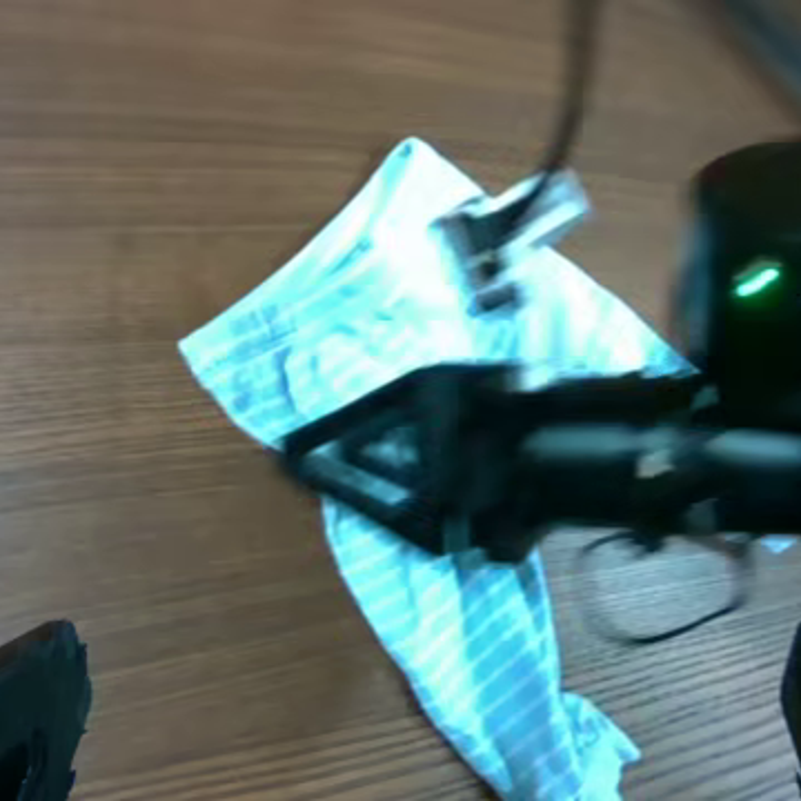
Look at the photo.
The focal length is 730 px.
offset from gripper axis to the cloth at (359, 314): 4.0 centimetres to the left and 4.4 centimetres down
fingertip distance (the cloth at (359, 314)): 26.9 centimetres
